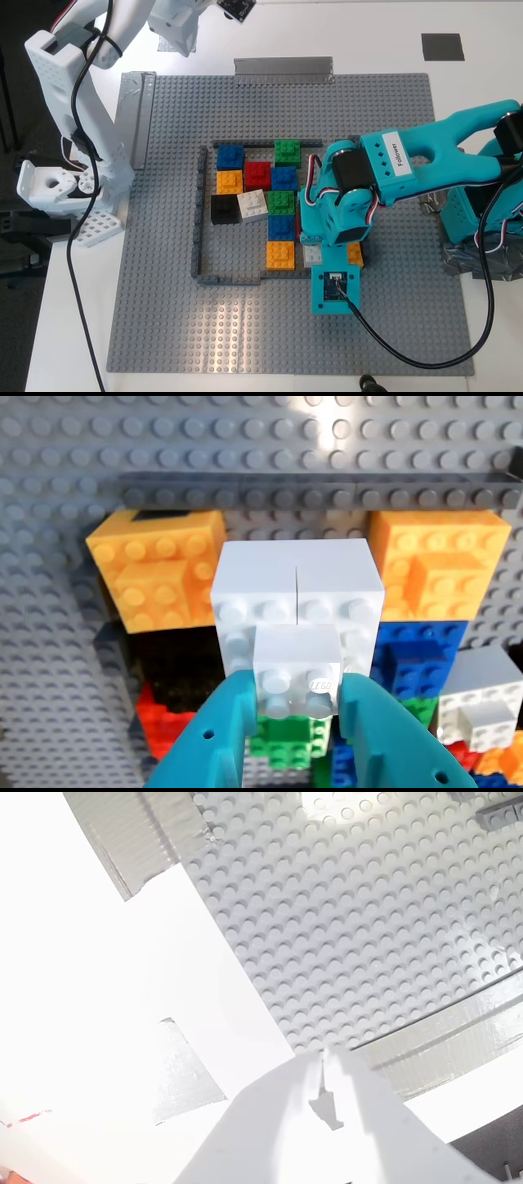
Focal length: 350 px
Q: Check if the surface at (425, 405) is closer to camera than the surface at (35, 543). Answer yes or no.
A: Yes
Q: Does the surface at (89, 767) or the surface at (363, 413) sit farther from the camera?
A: That's the surface at (89, 767).
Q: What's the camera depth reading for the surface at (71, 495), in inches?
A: Approximately 3.9 in.
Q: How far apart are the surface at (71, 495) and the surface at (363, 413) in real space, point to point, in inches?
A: Close to 3.2 in.
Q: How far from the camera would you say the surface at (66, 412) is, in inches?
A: Depth: 3.5 in.
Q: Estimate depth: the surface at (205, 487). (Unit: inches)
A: 3.5 in, roughly.
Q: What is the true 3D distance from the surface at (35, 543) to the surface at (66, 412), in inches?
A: Close to 1.6 in.
